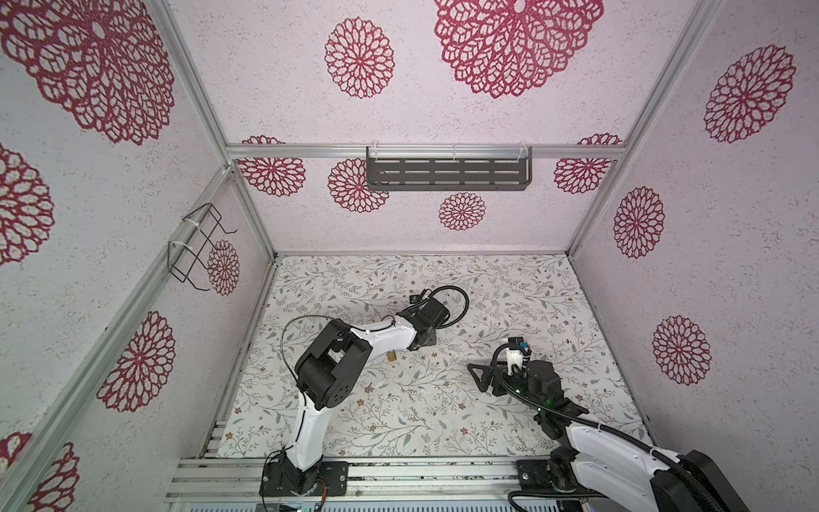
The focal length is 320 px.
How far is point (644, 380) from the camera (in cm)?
90.4
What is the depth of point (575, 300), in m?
1.096
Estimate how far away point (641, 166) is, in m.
0.925
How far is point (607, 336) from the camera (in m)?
1.058
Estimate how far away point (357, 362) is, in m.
0.523
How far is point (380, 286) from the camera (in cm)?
113.4
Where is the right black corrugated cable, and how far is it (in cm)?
(640, 444), 50.5 cm
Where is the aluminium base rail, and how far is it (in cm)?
(458, 479), 76.7 cm
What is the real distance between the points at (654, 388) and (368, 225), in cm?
101.5
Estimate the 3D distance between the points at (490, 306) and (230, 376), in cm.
85.4
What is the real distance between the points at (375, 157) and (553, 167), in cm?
56.6
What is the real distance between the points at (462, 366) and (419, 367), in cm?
12.7
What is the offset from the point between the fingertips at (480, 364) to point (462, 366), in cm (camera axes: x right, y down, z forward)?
-3.6, 2.8, 7.9
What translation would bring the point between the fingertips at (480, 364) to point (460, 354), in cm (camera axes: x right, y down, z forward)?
-4.0, -0.3, 10.0
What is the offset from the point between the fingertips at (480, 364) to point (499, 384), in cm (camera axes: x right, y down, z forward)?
2.2, 2.3, -10.4
